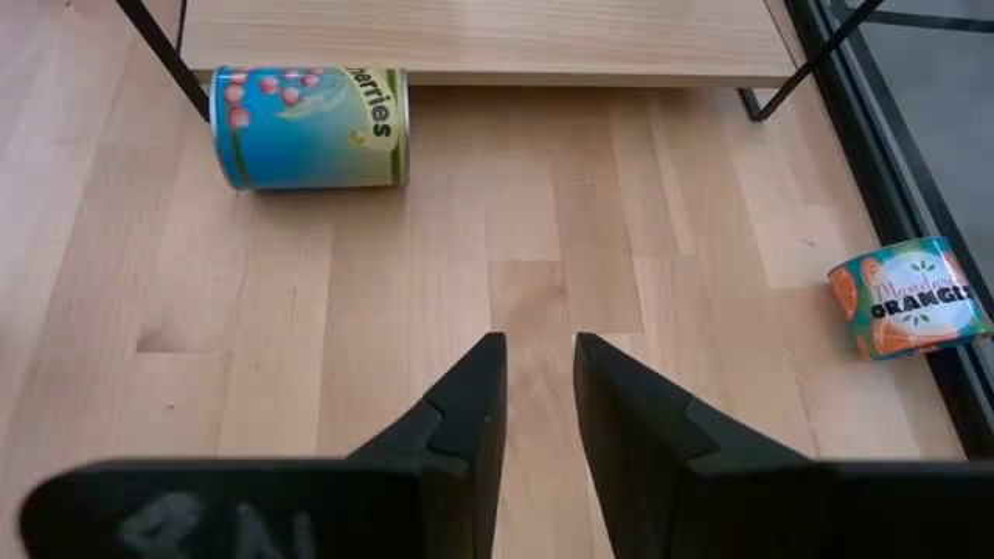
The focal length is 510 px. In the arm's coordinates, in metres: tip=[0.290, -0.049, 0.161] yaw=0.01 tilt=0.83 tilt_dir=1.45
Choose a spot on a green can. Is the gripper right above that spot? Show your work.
Green can: at (912, 309)
Going straight down, the gripper lands at: (474, 465)
Gap right in the picture ≈ 0.239 m
Gap up in the picture ≈ 0.079 m
Picture right, in the arm's axes = (cos(yaw), sin(yaw)) = (cos(0.01), sin(0.01)) = (1.000, 0.010)
Picture up, in the arm's axes = (-sin(yaw), cos(yaw)) = (-0.010, 1.000)
Move = gap right · picture right + gap up · picture up = 0.239 · (1.000, 0.010) + 0.079 · (-0.010, 1.000) = (0.238, 0.081) m
New position = tip + move = (0.290, -0.049) + (0.238, 0.081) = (0.528, 0.032) m
Distance to move = √(0.238² + 0.081²) = 0.251 m
Lined up (within 0.02 m)? 0.251 ≥ 0.02, so no
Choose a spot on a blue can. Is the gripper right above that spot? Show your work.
Blue can: at (308, 123)
Going straight down, the gripper lands at: (474, 465)
Gap right in the picture ≈ -0.096 m
Gap up in the picture ≈ 0.157 m
Picture right, in the arm's axes = (cos(yaw), sin(yaw)) = (cos(0.01), sin(0.01)) = (1.000, 0.010)
Picture up, in the arm's axes = (-sin(yaw), cos(yaw)) = (-0.010, 1.000)
Move = gap right · picture right + gap up · picture up = -0.096 · (1.000, 0.010) + 0.157 · (-0.010, 1.000) = (-0.098, 0.156) m
New position = tip + move = (0.290, -0.049) + (-0.098, 0.156) = (0.192, 0.107) m
Distance to move = √((-0.098)² + 0.156²) = 0.184 m
Lined up (within 0.02 m)? 0.184 ≥ 0.02, so no
